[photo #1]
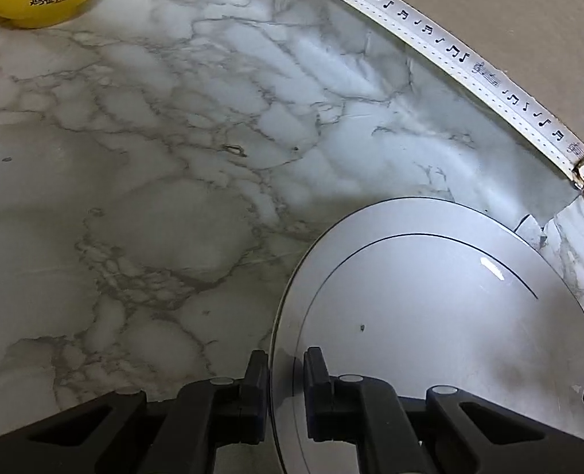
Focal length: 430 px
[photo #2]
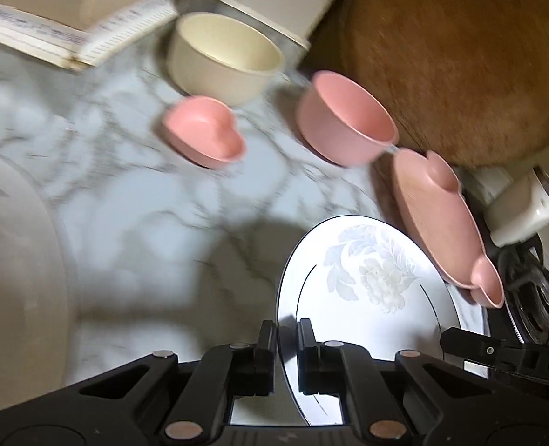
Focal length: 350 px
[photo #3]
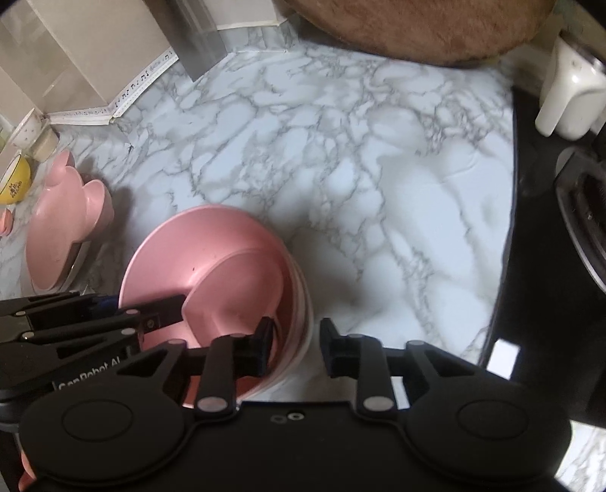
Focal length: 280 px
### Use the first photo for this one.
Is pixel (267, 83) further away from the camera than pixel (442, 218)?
Yes

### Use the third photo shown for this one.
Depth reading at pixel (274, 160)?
28 cm

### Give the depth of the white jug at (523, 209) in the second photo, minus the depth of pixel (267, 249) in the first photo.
20 cm

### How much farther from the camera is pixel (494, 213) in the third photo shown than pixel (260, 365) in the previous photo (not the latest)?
12 cm

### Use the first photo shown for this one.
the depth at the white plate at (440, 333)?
21 cm

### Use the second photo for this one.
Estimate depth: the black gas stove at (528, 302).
42 cm

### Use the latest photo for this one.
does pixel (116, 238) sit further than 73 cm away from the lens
No

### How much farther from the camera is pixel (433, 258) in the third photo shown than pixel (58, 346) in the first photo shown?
5 cm

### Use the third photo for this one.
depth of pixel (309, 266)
23 cm

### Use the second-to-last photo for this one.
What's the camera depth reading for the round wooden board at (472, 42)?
34 cm

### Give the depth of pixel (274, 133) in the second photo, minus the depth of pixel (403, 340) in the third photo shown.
16 cm

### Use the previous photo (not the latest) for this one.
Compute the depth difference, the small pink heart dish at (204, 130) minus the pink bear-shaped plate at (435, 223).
-12 cm

